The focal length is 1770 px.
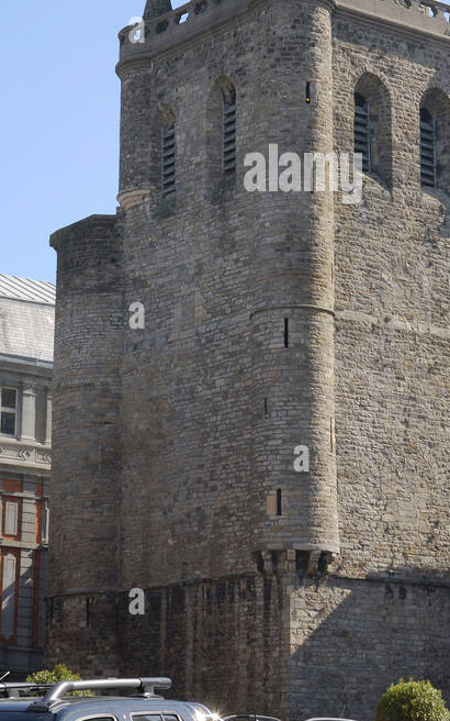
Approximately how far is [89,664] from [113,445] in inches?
228

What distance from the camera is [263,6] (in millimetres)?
45312

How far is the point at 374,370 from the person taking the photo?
44777 millimetres

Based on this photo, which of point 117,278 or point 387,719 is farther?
point 117,278

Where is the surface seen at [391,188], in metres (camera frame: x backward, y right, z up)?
(-46.30, 4.37, 4.51)

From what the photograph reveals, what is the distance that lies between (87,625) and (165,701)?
35.8m

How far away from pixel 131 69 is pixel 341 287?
10266 mm

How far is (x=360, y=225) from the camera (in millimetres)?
45292

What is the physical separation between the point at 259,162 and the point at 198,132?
11.8 ft

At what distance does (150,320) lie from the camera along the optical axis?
158 ft

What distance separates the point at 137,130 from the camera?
162 feet

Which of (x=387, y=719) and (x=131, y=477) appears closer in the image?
(x=387, y=719)

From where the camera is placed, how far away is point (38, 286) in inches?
2491

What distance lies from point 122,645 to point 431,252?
13.1 meters

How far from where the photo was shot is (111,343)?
48.9 m

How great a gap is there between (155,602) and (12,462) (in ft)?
33.9

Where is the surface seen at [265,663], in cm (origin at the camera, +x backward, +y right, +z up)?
(-4187, 94, -701)

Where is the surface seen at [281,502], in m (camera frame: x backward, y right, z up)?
(-42.20, 1.34, -3.35)

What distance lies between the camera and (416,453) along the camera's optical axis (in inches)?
1787

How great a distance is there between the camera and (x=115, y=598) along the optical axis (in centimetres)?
4737
